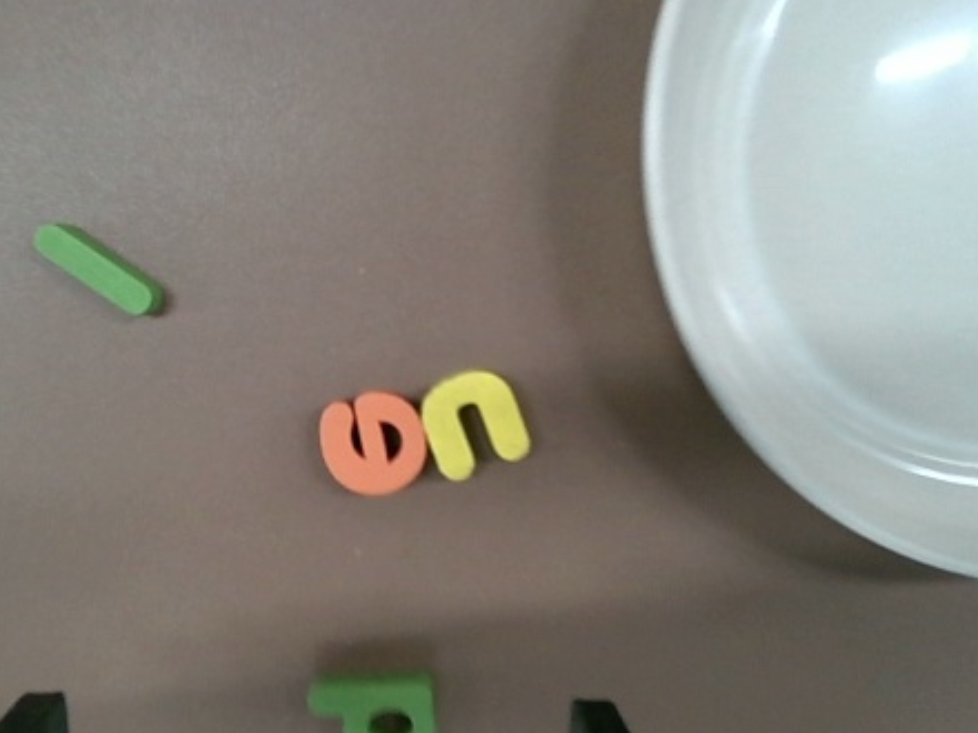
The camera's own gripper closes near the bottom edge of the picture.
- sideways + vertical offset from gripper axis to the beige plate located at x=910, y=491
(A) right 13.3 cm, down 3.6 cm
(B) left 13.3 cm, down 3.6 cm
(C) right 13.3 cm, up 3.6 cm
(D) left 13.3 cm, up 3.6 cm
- (C) right 13.3 cm, up 3.6 cm
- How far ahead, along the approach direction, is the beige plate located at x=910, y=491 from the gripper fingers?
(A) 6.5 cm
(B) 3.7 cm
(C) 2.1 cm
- (B) 3.7 cm
